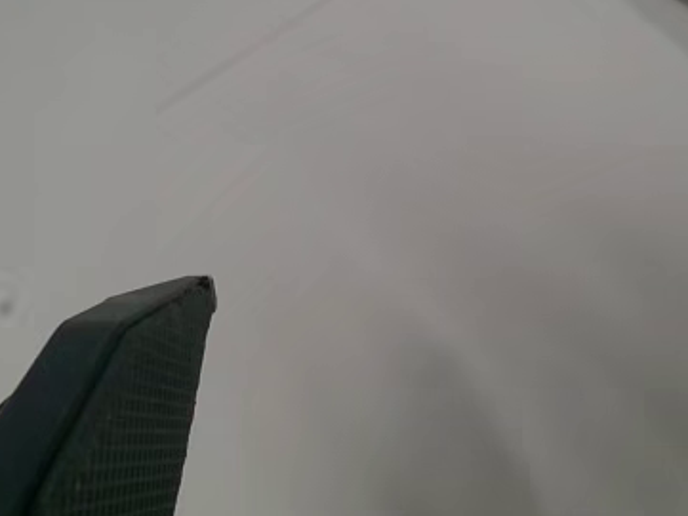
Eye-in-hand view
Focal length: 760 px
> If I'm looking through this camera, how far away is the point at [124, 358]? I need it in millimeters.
74mm
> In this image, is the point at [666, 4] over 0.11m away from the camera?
yes
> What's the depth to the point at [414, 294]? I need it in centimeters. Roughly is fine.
17cm
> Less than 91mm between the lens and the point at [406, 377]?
no
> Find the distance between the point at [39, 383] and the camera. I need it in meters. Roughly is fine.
0.07m
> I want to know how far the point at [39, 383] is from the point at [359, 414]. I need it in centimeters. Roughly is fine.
10cm
